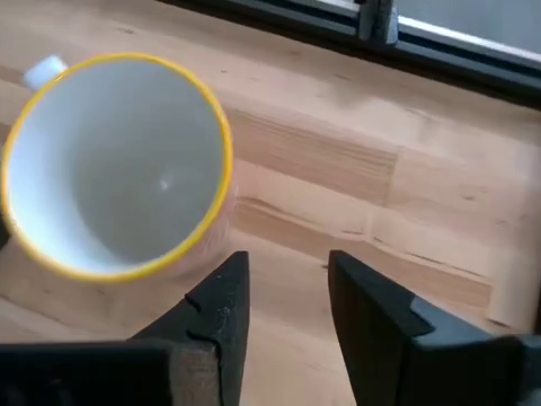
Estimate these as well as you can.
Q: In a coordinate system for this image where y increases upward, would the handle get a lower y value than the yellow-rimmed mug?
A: No
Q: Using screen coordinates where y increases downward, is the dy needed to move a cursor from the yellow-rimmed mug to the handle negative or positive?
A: Negative
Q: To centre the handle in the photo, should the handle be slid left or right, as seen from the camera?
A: Right
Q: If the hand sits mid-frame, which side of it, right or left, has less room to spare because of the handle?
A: Left
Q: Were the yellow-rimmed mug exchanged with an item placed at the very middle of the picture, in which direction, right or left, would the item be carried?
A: Left
